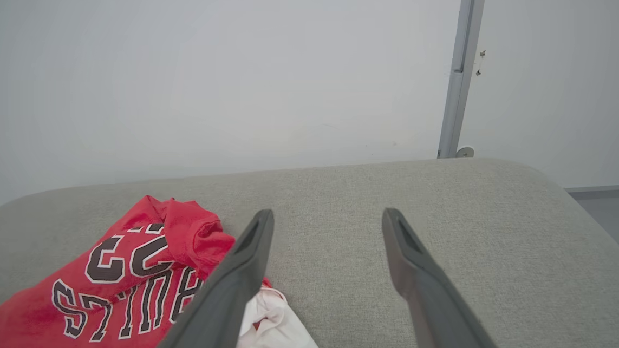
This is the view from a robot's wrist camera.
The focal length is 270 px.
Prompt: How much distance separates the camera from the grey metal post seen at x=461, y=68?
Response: 58.9 centimetres

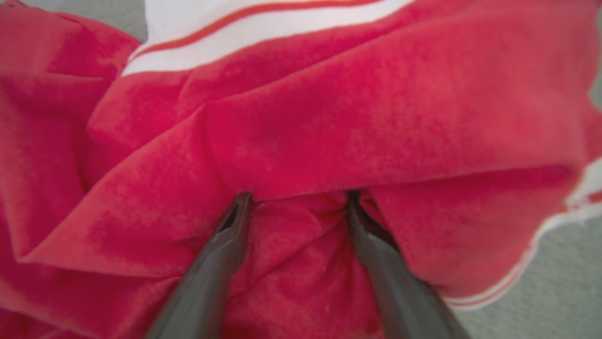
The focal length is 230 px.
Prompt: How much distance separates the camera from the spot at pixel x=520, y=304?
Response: 8.7 centimetres

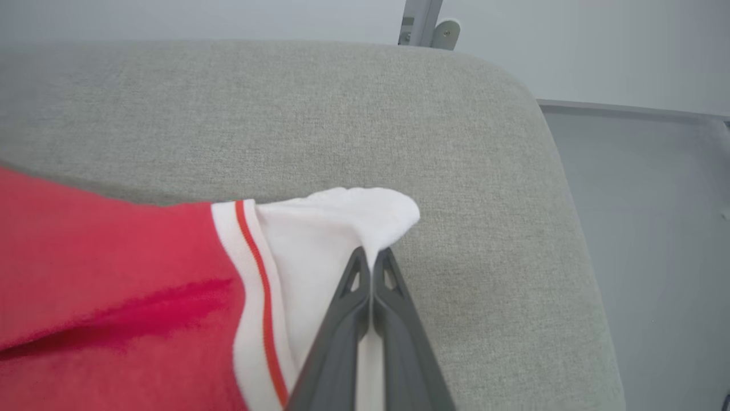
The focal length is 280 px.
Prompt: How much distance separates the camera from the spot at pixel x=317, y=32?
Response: 40.0 centimetres

